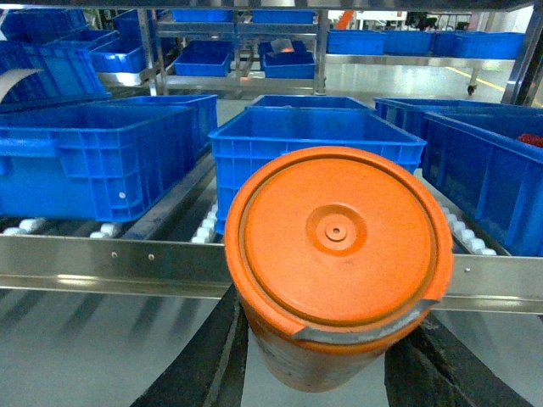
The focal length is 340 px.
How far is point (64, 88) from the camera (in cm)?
110.0
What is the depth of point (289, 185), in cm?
7.1
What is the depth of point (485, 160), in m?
0.586
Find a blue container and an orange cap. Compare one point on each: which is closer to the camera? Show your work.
Blue container: pixel (232, 142), depth ≈ 49.9 cm
Orange cap: pixel (338, 239), depth ≈ 6.6 cm
Depths: 6.6 < 49.9
Answer: orange cap
